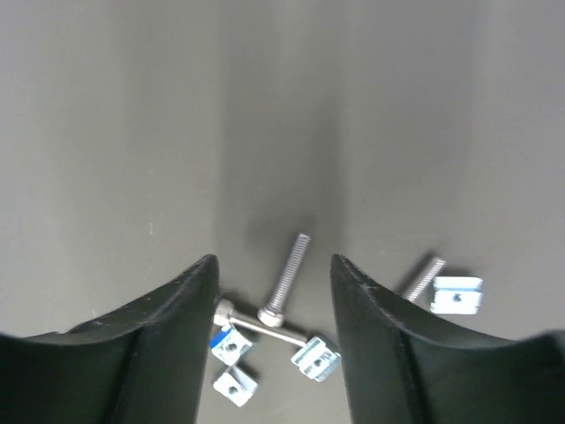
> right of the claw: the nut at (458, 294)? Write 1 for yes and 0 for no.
1
